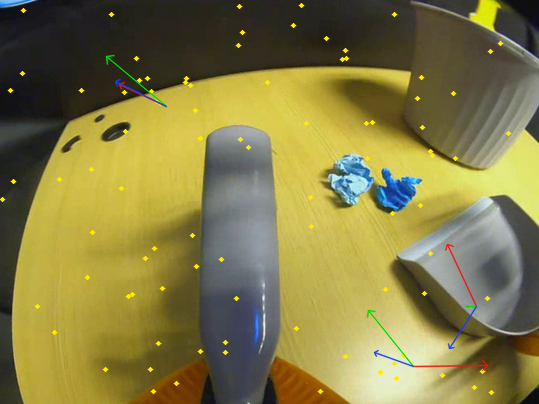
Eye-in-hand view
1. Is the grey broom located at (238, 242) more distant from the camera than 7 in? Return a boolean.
false
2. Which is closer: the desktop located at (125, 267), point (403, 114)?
the desktop located at (125, 267)
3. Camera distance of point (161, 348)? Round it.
6 in
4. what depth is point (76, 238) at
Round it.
9 in
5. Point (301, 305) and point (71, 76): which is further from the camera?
point (71, 76)
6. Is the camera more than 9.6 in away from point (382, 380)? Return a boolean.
false
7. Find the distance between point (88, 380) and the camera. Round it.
5 in
